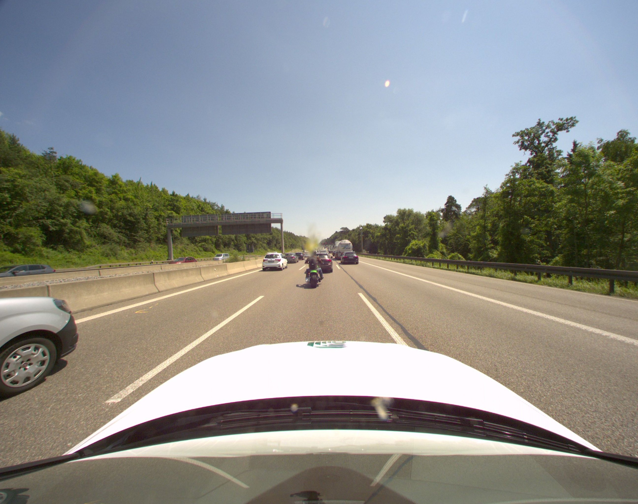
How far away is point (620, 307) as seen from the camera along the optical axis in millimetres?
6031

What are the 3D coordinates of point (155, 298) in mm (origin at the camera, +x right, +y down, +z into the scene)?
(-6028, 1682, 8557)

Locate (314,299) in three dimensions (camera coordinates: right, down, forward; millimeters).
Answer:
(-281, 1549, 7596)

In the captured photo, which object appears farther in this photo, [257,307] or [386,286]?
[386,286]

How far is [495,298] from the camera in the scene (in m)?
7.41

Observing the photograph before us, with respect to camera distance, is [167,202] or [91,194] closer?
[91,194]

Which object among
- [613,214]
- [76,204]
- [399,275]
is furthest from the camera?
[76,204]

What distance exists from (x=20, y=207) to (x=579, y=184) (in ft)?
184

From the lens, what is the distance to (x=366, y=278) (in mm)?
13371

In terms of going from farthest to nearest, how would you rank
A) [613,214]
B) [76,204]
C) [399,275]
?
1. [76,204]
2. [613,214]
3. [399,275]

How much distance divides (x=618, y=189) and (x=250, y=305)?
2619 cm

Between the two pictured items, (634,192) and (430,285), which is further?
(634,192)

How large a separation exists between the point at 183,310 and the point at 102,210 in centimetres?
4472

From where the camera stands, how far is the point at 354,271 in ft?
58.6

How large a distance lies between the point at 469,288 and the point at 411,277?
4237 mm

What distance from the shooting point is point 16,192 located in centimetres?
2808

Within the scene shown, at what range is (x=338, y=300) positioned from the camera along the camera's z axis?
24.6ft

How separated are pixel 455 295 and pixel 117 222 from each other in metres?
51.6

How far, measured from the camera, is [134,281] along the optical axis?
852cm

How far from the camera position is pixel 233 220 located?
145 feet

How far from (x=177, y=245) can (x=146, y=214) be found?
10620 mm

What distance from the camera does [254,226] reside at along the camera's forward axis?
45.5m

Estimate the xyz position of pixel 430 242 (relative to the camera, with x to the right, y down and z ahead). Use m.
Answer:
(20.54, -1.59, 45.97)
